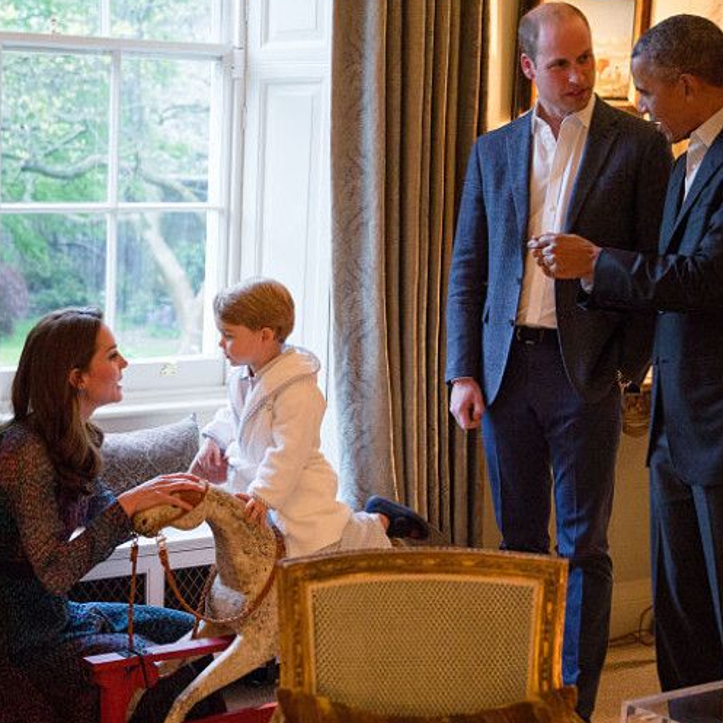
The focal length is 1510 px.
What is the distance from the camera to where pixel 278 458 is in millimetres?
3438

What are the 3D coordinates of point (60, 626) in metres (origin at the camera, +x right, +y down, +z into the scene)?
(-0.68, 0.60, 3.41)

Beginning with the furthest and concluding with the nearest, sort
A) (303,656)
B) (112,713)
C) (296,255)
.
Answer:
1. (296,255)
2. (112,713)
3. (303,656)

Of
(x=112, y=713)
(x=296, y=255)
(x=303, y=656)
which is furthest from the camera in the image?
(x=296, y=255)

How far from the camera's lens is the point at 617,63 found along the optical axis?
4637 mm

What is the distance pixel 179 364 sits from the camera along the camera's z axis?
4.44 m

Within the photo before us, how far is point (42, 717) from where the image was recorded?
336 cm

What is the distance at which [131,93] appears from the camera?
14.0ft

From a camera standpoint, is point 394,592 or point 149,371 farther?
point 149,371

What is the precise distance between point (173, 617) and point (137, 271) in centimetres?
114

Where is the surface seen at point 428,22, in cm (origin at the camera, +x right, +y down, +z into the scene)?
(18, -91, 405)

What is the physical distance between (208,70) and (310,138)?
1.28ft

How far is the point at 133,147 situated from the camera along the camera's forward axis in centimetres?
431

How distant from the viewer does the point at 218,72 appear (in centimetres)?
439

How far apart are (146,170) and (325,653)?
7.39 feet

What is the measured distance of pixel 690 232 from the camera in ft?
10.9

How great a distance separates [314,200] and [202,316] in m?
0.52

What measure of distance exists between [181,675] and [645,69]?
1.75 meters

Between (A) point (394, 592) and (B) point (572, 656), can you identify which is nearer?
(A) point (394, 592)

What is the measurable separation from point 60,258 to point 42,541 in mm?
1224

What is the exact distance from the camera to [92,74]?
4203mm

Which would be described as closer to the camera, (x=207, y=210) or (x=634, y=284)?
(x=634, y=284)

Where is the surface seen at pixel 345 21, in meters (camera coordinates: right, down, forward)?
(-0.04, -0.90, 4.01)
